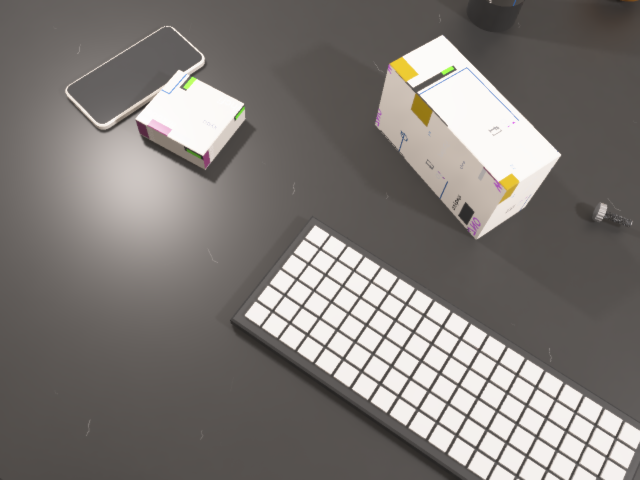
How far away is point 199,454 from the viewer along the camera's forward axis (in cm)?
55.9

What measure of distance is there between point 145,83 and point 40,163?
136mm

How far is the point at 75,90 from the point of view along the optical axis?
0.70 metres

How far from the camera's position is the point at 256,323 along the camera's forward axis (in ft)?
1.95

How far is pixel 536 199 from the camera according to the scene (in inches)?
27.17

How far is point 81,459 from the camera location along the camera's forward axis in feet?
1.81

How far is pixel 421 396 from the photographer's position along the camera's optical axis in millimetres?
575

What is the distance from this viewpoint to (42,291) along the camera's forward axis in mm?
613

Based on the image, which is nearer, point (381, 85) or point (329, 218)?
point (329, 218)

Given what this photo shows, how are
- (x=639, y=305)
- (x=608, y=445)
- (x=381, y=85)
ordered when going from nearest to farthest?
(x=608, y=445), (x=639, y=305), (x=381, y=85)

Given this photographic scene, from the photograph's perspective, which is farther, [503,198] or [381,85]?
[381,85]

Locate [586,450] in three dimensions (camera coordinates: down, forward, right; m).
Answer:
(0.177, 0.564, 0.224)

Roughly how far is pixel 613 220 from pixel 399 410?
0.979 feet

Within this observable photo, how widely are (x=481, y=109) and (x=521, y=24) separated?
0.803 feet

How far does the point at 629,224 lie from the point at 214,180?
0.42m

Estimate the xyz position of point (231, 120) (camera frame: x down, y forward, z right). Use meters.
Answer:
(-0.120, 0.678, -0.089)

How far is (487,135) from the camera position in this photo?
23.67 inches
